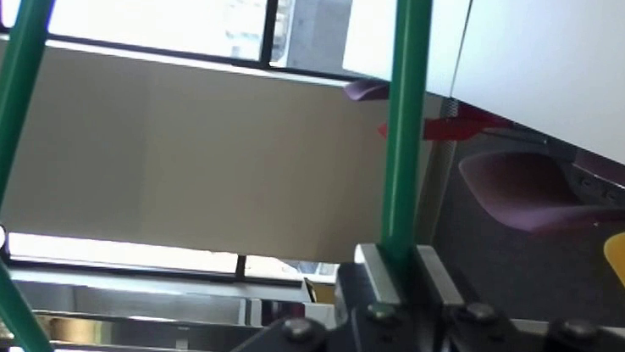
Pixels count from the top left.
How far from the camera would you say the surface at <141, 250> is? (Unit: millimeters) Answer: 3670 millimeters or so.
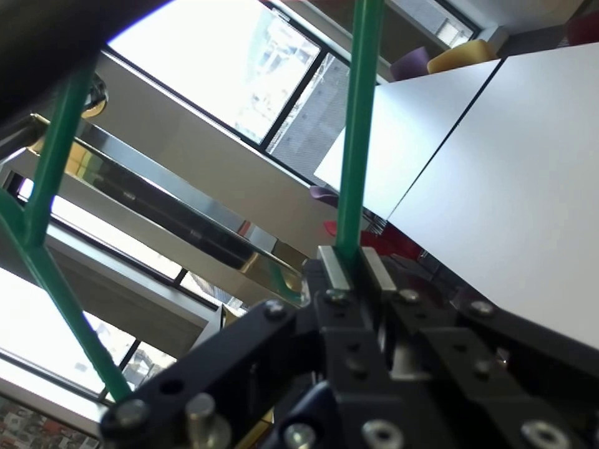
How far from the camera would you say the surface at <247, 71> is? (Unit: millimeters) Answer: 3295 millimeters or so.
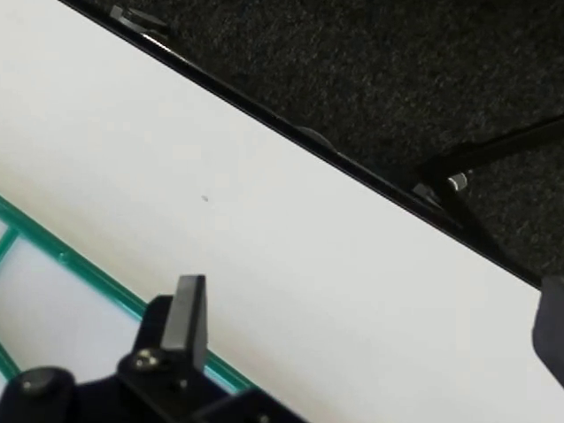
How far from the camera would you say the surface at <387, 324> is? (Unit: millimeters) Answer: 284 millimeters or so.
